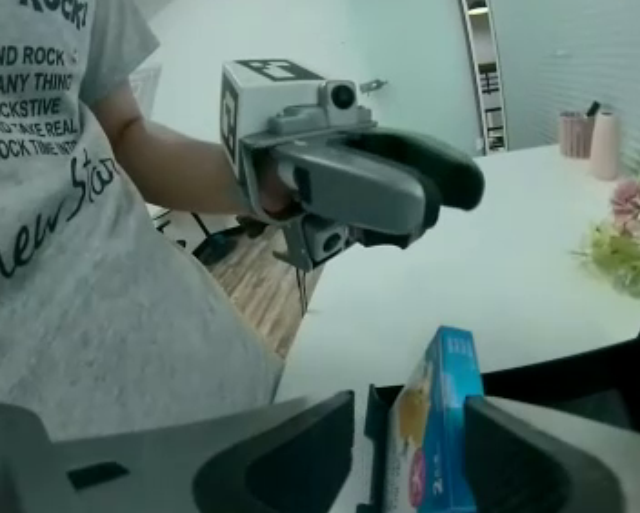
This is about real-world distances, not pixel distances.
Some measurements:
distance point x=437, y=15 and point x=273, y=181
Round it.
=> 90 in
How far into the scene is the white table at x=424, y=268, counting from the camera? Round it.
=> 14 in
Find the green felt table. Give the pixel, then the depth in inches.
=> not in view
